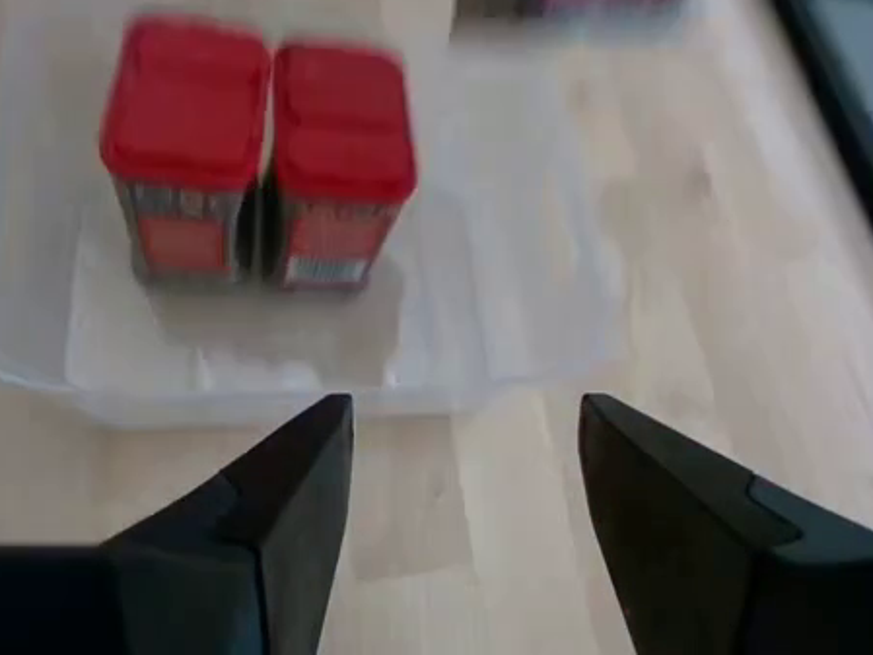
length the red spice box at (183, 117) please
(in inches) Estimated 3.8in.
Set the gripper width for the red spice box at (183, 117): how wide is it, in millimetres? That'd be about 46mm.
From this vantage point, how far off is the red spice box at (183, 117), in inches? It's about 7.6in away.
